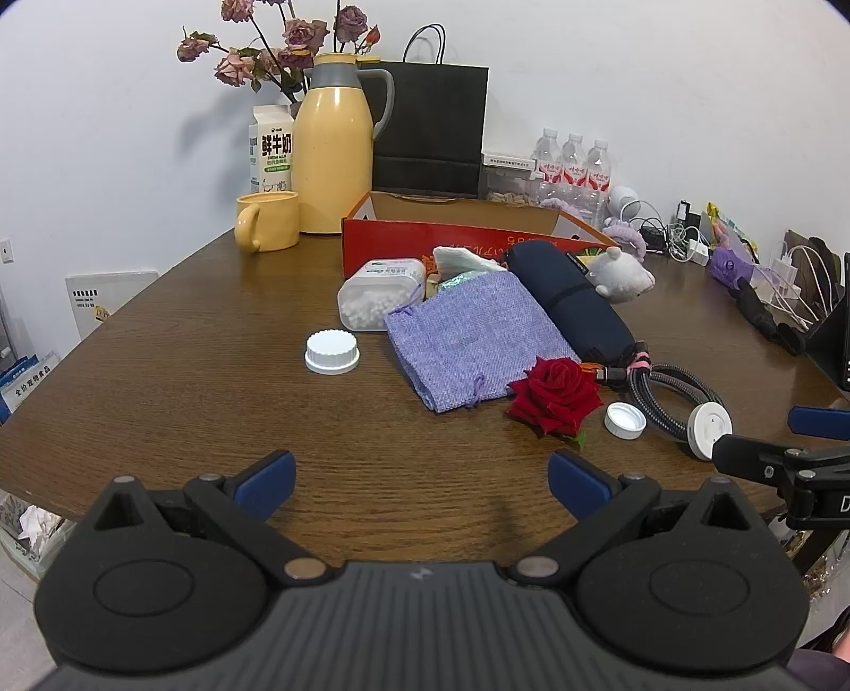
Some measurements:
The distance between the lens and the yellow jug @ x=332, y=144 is 541 mm.
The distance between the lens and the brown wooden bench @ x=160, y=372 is 259 mm.
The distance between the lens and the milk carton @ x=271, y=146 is 610 mm.
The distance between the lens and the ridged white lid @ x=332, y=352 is 274 mm.
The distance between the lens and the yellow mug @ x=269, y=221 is 503 mm.
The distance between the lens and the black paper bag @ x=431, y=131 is 667 mm.
